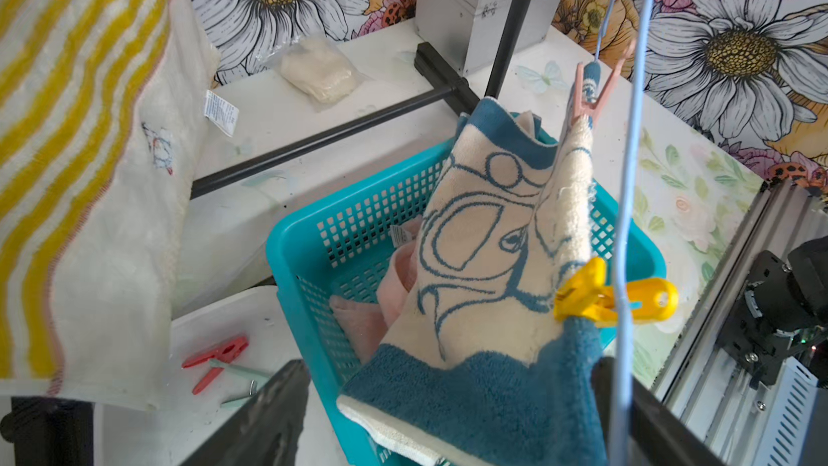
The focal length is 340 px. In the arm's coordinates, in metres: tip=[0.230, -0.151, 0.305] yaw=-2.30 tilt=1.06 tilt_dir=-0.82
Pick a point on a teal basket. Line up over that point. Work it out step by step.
Teal basket: at (330, 249)
Where the gripper would land: (404, 414)
Gap right in the picture ≈ -0.097 m
Gap up in the picture ≈ 0.146 m
Picture right, in the arm's axes = (cos(yaw), sin(yaw)) = (cos(-2.30), sin(-2.30)) = (-0.666, -0.746)
Picture up, in the arm's axes = (-sin(yaw), cos(yaw)) = (0.746, -0.666)
Move = gap right × picture right + gap up × picture up = -0.097 × (-0.666, -0.746) + 0.146 × (0.746, -0.666) = (0.174, -0.025) m
New position = tip + move = (0.230, -0.151) + (0.174, -0.025) = (0.404, -0.176) m
Distance to move = √(0.174² + (-0.025)²) = 0.176 m
Lined up already (within 0.02 m)? 0.176 ≥ 0.02, so no
